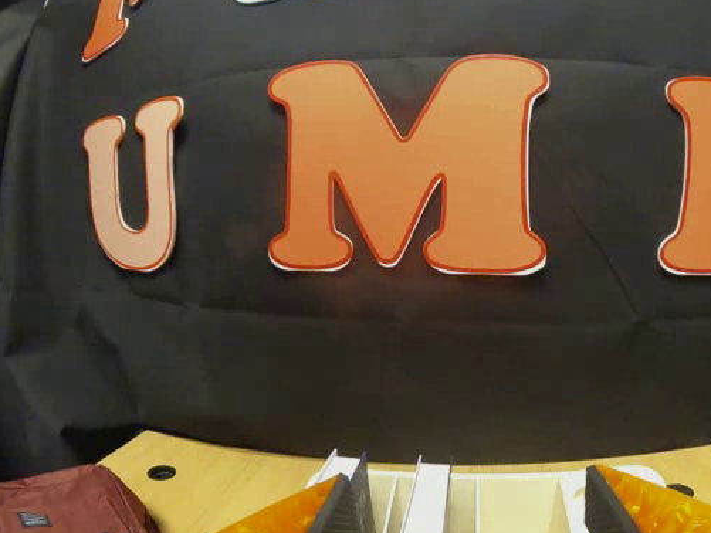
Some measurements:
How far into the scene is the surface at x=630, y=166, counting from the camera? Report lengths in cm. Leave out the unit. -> 49.3
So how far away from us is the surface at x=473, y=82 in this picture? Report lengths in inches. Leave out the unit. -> 20.6
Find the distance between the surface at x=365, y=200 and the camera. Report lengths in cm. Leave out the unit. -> 58.7
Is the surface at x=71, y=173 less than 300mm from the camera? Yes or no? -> no
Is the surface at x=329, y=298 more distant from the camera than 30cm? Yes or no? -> yes
